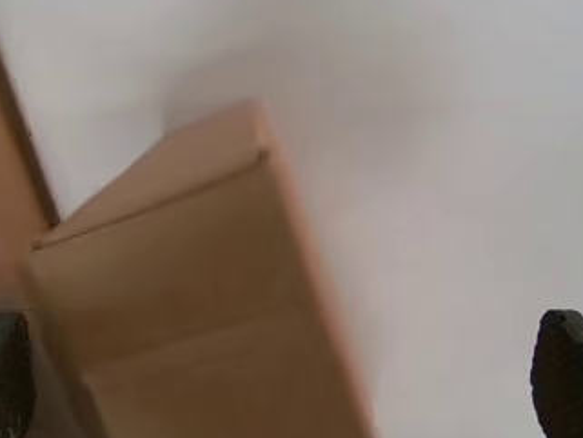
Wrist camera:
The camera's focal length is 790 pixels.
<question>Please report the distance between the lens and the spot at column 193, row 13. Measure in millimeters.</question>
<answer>I'd estimate 357 millimeters.</answer>
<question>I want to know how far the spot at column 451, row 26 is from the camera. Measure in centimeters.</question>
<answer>Depth: 36.7 centimeters.</answer>
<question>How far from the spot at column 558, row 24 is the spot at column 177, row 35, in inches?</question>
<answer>Approximately 6.7 inches.</answer>
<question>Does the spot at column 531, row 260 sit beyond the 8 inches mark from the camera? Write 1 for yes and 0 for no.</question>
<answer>1</answer>
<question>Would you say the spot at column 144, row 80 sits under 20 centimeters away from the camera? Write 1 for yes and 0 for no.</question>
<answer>0</answer>
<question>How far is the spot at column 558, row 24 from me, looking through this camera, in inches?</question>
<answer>Its depth is about 14.6 inches.</answer>
